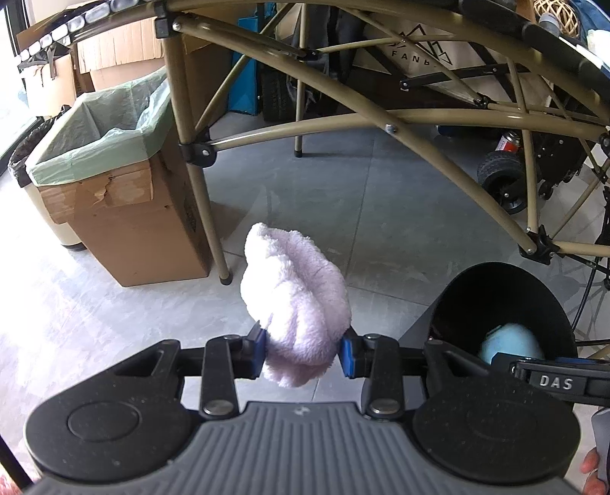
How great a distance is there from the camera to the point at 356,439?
0.160 ft

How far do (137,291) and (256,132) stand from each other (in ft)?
1.437

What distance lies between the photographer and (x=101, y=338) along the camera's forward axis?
44.8 centimetres

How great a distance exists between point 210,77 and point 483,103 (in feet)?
2.393

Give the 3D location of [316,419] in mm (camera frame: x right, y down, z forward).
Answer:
(3, 36, 55)

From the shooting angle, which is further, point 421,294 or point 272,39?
point 421,294

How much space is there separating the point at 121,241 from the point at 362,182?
57.2 centimetres

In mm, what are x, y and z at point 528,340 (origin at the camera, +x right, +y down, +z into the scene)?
(290, 111, 269)

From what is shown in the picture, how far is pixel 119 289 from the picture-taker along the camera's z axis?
20.13 inches

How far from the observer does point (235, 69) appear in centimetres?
31.3

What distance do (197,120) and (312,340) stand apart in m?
0.848

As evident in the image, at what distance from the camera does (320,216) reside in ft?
2.093

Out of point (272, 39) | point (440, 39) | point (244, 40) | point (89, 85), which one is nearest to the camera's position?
point (244, 40)

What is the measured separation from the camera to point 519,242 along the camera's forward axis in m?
0.224

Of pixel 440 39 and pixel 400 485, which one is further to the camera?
pixel 440 39

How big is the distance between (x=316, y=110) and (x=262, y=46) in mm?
531

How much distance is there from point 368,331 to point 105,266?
50.7cm

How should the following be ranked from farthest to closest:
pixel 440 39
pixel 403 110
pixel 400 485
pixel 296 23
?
pixel 296 23 → pixel 440 39 → pixel 403 110 → pixel 400 485

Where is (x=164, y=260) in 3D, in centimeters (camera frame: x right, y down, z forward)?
(-24.7, 0.9, 46.6)

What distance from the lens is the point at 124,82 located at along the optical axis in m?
0.611

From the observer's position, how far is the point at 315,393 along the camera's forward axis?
0.429m

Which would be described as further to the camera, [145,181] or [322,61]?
[322,61]

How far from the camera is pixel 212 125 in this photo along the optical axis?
0.849m
